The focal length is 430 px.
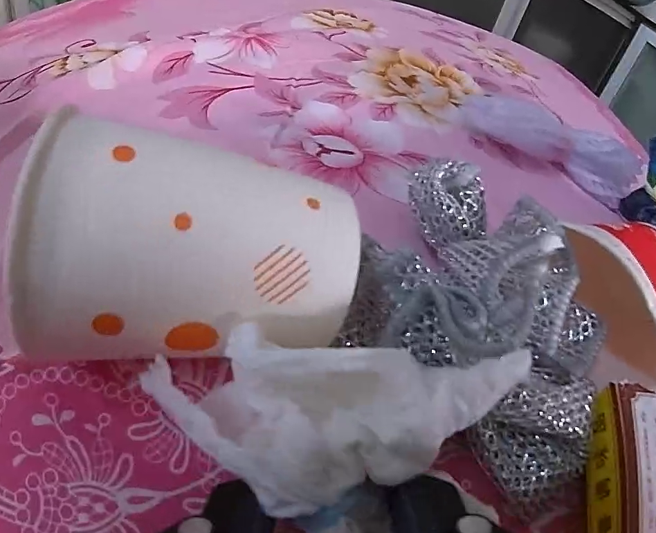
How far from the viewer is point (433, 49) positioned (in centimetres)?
39.3

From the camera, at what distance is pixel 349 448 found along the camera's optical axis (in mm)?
84

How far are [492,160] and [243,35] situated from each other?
22.1 cm

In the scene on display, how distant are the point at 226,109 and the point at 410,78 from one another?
161 mm

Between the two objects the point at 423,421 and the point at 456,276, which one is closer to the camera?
the point at 423,421

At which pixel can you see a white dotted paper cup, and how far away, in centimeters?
[174,248], 8.8 centimeters

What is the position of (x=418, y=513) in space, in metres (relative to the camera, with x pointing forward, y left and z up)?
(0.077, -0.019, -0.051)

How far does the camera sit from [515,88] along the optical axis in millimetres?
388

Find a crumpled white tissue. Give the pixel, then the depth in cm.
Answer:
[333, 428], 8.6 cm

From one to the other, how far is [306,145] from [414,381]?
0.16 metres

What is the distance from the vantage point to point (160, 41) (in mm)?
272

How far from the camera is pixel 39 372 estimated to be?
0.11 metres

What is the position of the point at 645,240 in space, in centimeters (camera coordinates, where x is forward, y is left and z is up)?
(14.8, -13.7, 1.8)

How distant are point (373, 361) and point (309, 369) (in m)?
0.01

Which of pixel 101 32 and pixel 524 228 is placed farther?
pixel 101 32

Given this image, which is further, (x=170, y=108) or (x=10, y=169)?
(x=170, y=108)

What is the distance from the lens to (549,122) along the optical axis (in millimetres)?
264

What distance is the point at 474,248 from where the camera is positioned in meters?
0.14

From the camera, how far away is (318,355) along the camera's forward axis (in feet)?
0.31
